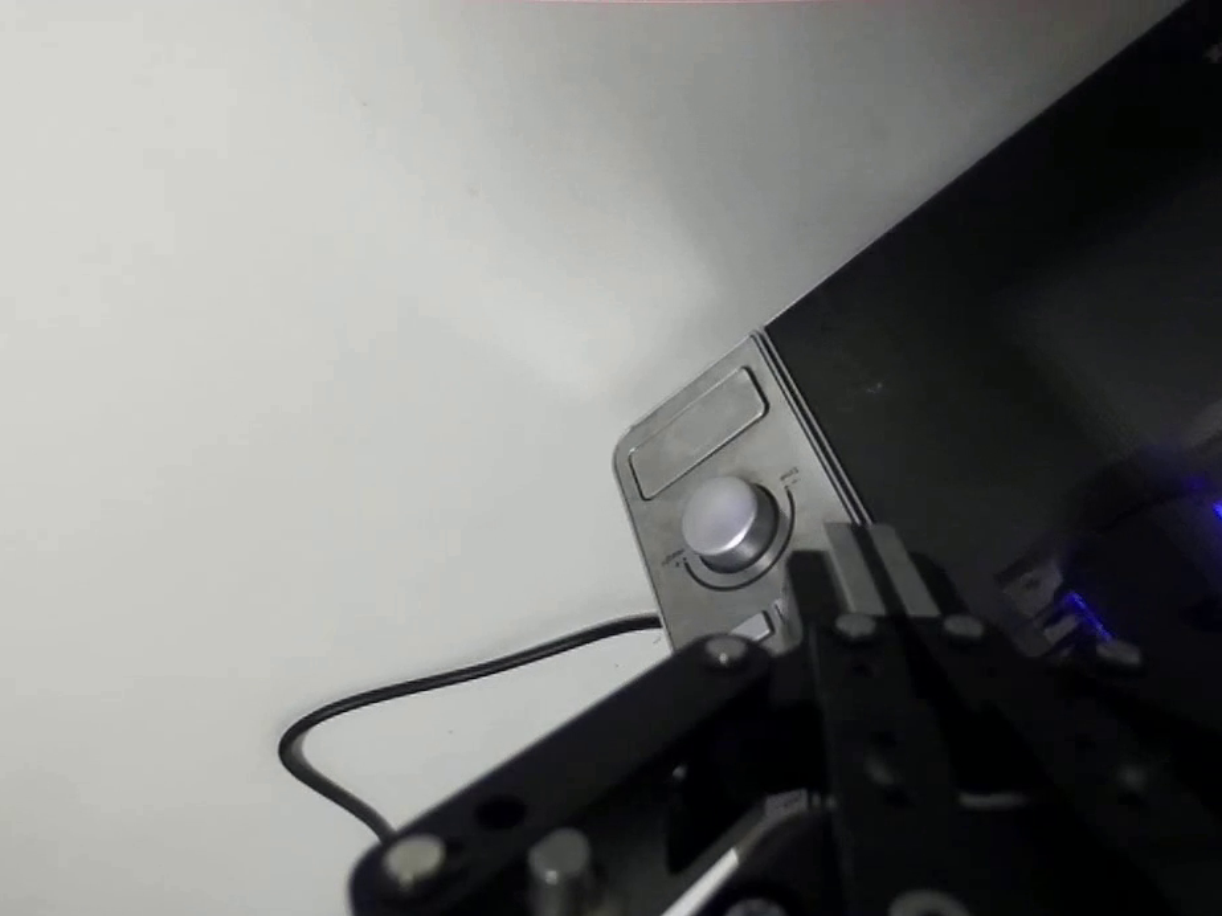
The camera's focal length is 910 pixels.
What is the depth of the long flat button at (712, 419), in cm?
34.5
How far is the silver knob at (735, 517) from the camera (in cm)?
29.7
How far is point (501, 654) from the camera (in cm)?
48.0
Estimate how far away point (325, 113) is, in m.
0.260
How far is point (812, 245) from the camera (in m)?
0.344
